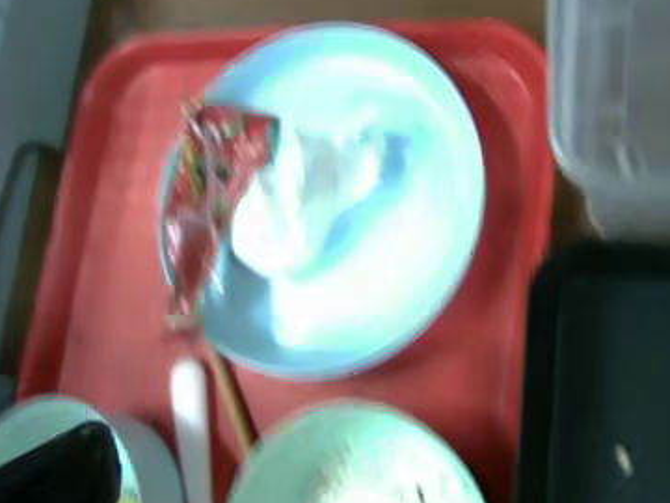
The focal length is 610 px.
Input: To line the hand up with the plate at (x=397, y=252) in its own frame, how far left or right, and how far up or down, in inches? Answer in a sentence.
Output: Move 0.3 inches to the left and 2.6 inches down.
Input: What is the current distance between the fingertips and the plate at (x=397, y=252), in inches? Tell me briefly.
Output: Something like 8.5 inches.
